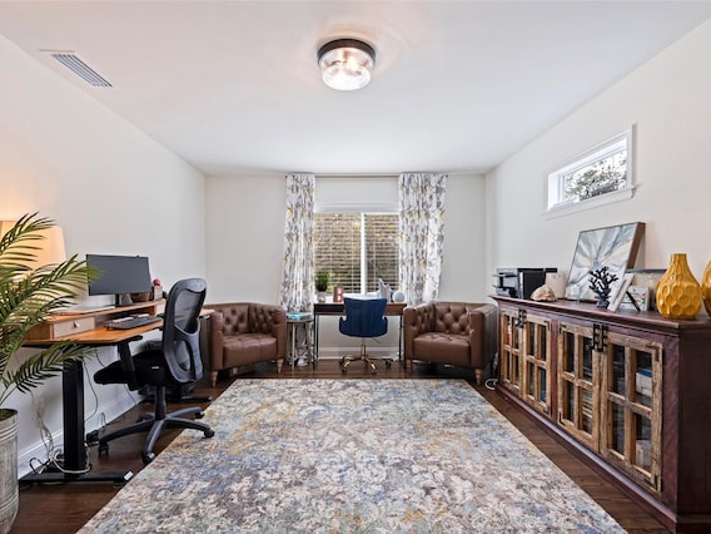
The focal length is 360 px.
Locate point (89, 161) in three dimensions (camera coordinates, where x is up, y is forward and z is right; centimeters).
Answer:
(85, 278, -213)

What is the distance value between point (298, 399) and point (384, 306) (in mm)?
1544

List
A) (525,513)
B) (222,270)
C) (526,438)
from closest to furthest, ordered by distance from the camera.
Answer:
1. (525,513)
2. (526,438)
3. (222,270)

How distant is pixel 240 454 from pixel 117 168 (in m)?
2.64

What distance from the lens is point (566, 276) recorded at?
3228mm

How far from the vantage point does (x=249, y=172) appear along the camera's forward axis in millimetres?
4937

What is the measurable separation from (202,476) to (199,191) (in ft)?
12.5

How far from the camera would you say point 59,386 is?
247cm

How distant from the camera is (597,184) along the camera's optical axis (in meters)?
3.07

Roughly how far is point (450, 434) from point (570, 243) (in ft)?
6.51

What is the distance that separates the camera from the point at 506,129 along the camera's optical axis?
11.6 ft

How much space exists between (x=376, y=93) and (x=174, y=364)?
8.09ft

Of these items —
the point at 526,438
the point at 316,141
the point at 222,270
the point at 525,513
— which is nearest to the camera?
the point at 525,513

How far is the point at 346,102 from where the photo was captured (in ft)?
9.40

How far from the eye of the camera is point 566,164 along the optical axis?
3330mm

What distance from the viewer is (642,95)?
8.12 feet

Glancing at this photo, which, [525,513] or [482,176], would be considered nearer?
[525,513]

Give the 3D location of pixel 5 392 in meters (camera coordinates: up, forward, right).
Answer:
(-0.76, 2.07, -2.11)

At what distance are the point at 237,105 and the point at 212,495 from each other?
2772mm

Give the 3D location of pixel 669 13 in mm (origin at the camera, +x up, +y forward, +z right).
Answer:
(1354, 1968, 1672)

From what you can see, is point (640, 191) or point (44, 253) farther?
point (640, 191)

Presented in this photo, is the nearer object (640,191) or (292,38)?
(292,38)

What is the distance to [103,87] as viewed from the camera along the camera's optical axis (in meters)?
2.58
